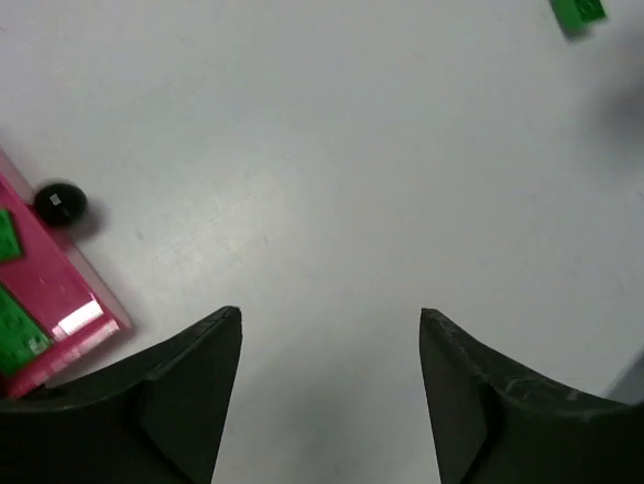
Sideways distance, fingertips to the green brick located at (23, 341) in cm? -> 19.4 to the left
Ignoring left-right and up-down, how far ahead of the fingers along the gripper's axis is the green brick located at (23, 341) in cm? Number only. -> 5.0
